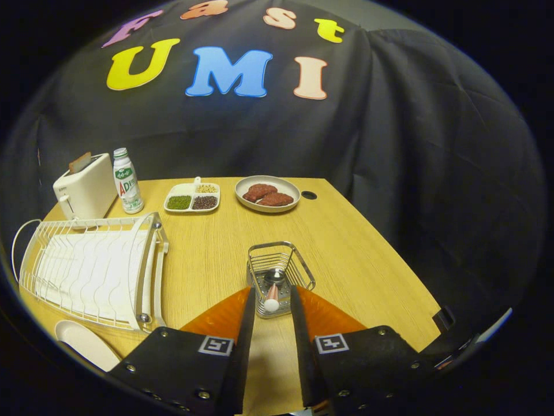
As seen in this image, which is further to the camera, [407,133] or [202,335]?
[407,133]

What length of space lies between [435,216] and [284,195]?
684 mm

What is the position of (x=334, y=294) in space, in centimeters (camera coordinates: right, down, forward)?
(10.6, 17.7, 29.6)

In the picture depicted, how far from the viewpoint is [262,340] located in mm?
201

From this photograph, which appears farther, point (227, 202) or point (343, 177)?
point (343, 177)

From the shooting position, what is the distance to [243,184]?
61.3 cm

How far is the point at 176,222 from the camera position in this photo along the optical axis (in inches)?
16.59

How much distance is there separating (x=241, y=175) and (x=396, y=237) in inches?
33.74

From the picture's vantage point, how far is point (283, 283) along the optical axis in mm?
287

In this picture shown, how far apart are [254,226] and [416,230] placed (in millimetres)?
767

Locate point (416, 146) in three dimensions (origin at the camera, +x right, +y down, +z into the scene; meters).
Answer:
(0.641, -0.333, 0.651)

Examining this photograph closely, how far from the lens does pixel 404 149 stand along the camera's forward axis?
0.712 metres

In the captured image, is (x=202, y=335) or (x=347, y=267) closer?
(x=202, y=335)

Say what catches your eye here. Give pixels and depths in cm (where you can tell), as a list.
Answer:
- wooden desk (350, 242): 45.3 cm
- drink bottle (127, 181): 35.1 cm
- white dish rack (93, 268)
- wire basket (277, 274)
- toaster (85, 188)

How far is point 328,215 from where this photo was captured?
1.858ft

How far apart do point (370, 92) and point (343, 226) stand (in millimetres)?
871

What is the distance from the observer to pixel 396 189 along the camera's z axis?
2.620ft

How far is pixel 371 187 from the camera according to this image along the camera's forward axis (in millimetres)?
908
